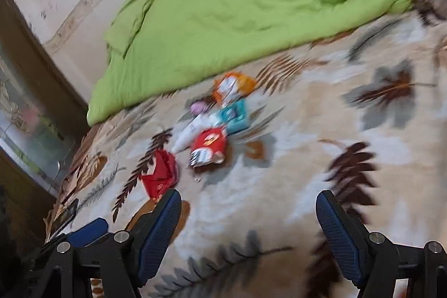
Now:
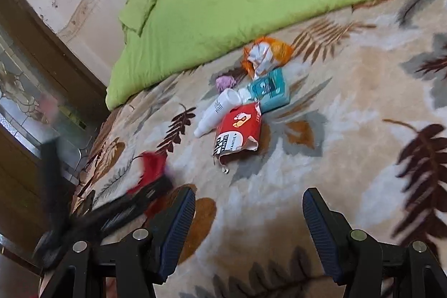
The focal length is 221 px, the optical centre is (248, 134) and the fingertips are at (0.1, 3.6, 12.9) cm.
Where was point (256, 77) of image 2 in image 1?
[223, 106]
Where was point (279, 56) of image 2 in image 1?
[244, 88]
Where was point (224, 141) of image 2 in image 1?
[197, 155]
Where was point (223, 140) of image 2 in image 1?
[196, 155]
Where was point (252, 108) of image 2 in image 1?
[220, 131]
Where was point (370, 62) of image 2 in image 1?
[316, 94]
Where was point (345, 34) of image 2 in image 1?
[299, 70]
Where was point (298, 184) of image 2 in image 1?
[252, 187]
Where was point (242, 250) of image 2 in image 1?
[211, 236]
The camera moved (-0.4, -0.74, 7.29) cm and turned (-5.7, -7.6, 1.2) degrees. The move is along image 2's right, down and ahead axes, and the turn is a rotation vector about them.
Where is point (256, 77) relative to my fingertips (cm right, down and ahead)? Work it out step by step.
Same point in image 1: (223, 106)
Lens distortion: small
Corrected for the turn = (223, 106) rotated by (5.7, 7.6, -1.2) degrees = (251, 84)
Disparity in y = 84 - 77 = 7 px, too small to triangulate
Estimated depth: about 31.7 cm
Right of the camera: about 1.1 cm
Down from the camera: about -8.4 cm
Offset = (right, down, depth) - fingertips = (1.1, -8.4, 31.7) - (0.1, 3.6, 12.9) = (1.0, -12.0, 18.8) cm
Between the fingers? no
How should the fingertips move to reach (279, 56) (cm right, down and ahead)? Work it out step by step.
Same point in image 1: (244, 88)
Lens distortion: small
Corrected for the turn = (244, 88) rotated by (5.7, 7.6, -1.2) degrees = (272, 64)
Disparity in y = 64 - 56 = 8 px, too small to triangulate
Estimated depth: about 31.3 cm
Right of the camera: about 4.7 cm
Down from the camera: about -11.7 cm
Offset = (right, down, depth) - fingertips = (4.7, -11.7, 31.3) - (0.1, 3.6, 12.9) = (4.6, -15.3, 18.4) cm
Between the fingers? no
